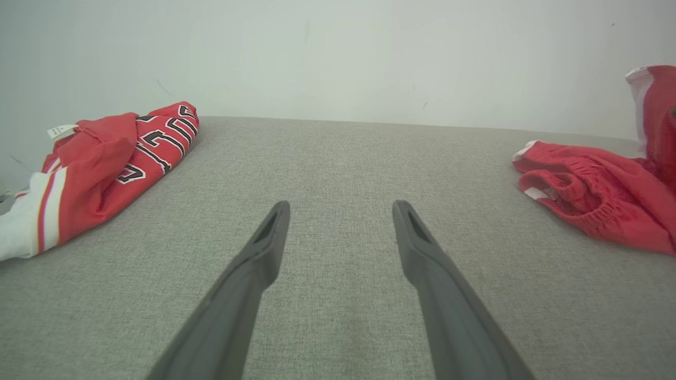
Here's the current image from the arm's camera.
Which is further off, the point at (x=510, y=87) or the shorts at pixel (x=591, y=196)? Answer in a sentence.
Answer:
That would be the point at (x=510, y=87).
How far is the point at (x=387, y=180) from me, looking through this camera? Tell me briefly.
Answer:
28.3 cm.
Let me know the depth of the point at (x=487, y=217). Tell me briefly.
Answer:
Somewhere near 24.5 cm.
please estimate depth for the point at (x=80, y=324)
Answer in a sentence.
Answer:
I'd estimate 16.1 cm.
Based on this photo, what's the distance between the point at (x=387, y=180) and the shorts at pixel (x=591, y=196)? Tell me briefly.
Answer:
Around 18.9 cm.
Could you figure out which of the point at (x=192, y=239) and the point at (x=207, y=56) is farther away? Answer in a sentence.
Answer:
The point at (x=207, y=56) lies farther out.
